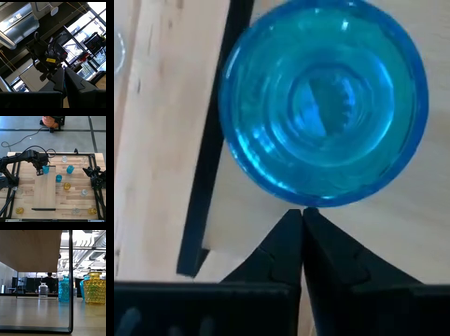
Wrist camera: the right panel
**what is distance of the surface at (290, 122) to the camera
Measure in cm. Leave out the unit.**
12.2

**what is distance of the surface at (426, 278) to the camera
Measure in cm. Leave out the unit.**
19.2

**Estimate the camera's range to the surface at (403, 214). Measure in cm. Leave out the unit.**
18.6

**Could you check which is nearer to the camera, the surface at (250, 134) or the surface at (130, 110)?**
surface at (250, 134)

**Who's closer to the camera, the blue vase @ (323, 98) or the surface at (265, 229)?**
blue vase @ (323, 98)

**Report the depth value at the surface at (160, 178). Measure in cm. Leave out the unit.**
33.9

